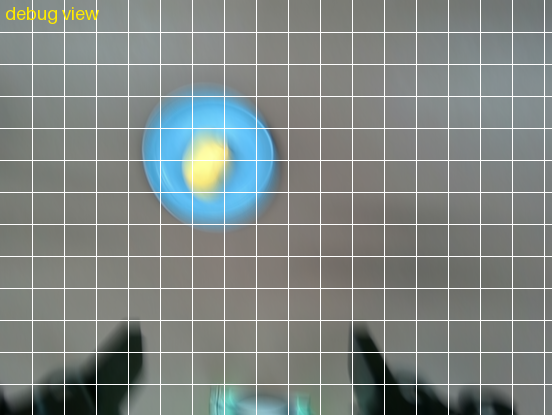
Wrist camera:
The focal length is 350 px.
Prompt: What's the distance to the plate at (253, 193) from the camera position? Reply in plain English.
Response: The plate at (253, 193) sits about 55.3 cm away.

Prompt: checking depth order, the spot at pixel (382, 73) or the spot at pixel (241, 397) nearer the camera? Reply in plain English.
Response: That's the spot at pixel (382, 73).

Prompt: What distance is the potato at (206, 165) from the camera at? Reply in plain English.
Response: I'd estimate 50.5 cm.

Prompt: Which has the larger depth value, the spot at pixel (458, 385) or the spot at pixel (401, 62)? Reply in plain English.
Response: The spot at pixel (458, 385), I'd say.

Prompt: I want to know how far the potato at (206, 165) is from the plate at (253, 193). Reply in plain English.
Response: 8.9 cm or so.

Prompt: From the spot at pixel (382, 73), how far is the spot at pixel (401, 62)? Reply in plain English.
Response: The distance is about 3.1 cm.

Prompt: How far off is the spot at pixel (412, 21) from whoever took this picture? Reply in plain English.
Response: Approximately 50.2 cm.

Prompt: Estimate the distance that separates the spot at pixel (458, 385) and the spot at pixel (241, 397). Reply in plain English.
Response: Around 41.1 cm, point to point.

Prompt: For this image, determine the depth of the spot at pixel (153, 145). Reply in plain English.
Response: Looks like 53.5 cm.

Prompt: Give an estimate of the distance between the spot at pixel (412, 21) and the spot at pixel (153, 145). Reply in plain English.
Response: About 42.1 cm.

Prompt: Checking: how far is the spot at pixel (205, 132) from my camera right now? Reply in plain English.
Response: Roughly 54.1 cm from the viewpoint.

